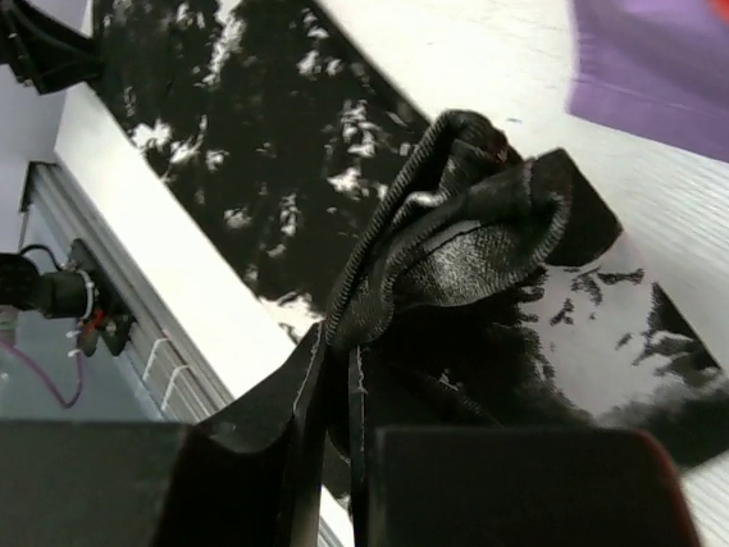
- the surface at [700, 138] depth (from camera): 0.24 m
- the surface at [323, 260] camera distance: 0.40 m
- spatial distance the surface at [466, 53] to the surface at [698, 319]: 0.21 m
